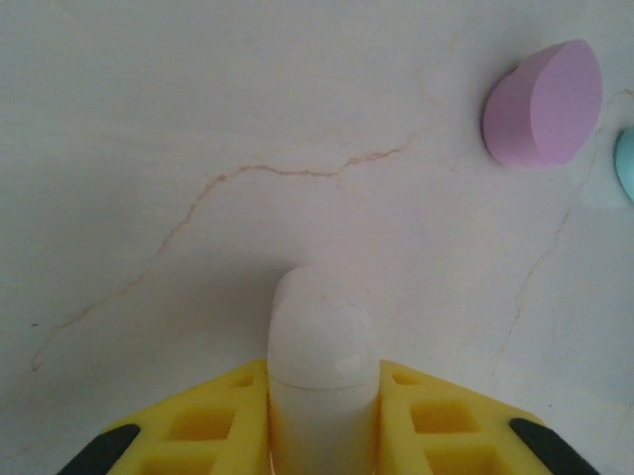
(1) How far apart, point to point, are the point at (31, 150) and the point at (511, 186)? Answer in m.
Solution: 0.179
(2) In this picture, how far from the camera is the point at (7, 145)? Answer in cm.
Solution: 8.3
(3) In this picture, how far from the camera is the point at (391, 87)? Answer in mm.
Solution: 138
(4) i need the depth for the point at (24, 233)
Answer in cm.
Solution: 8.6
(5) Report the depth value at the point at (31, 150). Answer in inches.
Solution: 3.4
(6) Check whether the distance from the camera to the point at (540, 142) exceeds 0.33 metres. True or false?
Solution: false
